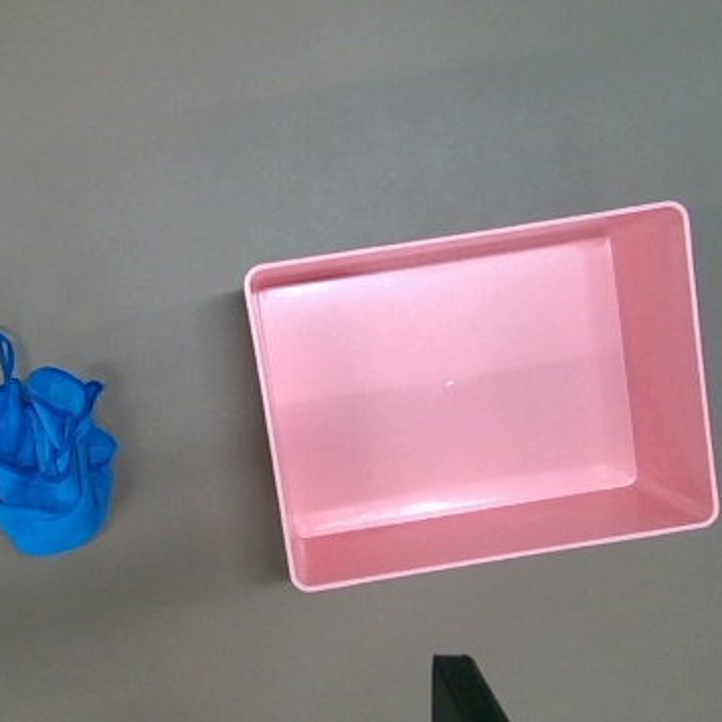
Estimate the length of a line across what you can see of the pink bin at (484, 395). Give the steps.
True size: about 33.0 cm
Opposite edges: (269, 430), (700, 363)
Size in pixels = sqrt((700 - 269)^2 + (430 - 363)^2) = 436 px
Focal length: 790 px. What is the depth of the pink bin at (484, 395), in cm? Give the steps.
Distance = focal length * true size / size in pixels = 790 * 33.0 / 436 = 59.8 cm
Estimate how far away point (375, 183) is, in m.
0.637
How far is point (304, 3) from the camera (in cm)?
62.2
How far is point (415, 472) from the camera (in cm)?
66.1
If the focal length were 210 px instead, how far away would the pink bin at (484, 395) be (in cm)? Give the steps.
Distance = focal length * true size / size in pixels = 210 * 33.0 / 436 = 15.9 cm
